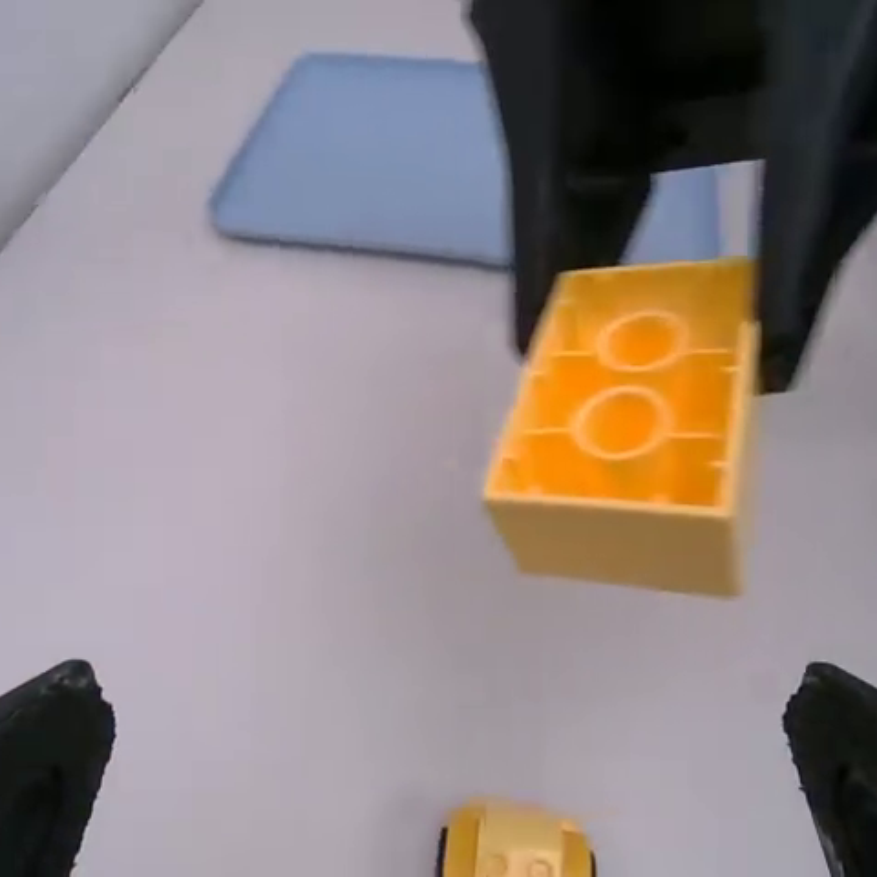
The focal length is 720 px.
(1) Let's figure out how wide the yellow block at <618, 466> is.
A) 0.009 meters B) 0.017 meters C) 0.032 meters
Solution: C) 0.032 meters
